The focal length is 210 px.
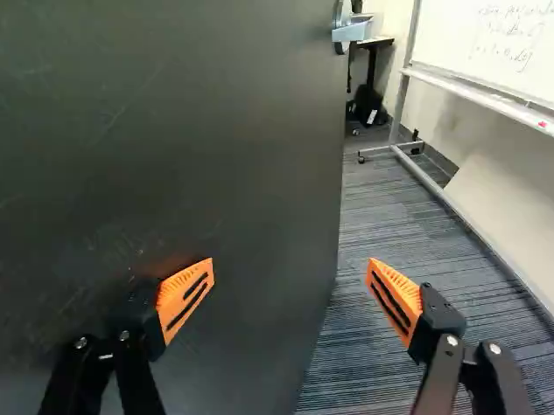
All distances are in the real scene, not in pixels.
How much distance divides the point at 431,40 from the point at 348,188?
97.2 centimetres

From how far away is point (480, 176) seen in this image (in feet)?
3.556

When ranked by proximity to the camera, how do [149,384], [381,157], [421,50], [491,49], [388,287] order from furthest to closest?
[381,157], [421,50], [491,49], [388,287], [149,384]

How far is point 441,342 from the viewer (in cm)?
9.4

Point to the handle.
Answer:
(349, 34)

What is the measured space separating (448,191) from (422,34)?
97.1 centimetres

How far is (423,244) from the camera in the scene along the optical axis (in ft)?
3.712

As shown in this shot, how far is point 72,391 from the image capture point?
7.8 cm

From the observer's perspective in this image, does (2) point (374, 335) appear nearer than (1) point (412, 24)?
Yes

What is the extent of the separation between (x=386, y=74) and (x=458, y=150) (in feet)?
4.484

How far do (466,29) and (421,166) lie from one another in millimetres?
940

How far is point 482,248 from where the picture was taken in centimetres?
104.8

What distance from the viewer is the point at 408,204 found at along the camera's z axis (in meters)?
1.384

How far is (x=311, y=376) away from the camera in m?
0.774

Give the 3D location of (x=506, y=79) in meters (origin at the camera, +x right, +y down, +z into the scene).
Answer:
(0.908, -0.508, 0.781)

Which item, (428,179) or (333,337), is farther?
(428,179)

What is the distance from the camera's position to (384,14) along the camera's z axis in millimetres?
2146

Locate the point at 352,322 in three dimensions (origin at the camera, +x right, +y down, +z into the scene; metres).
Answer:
(0.340, 0.520, 0.899)
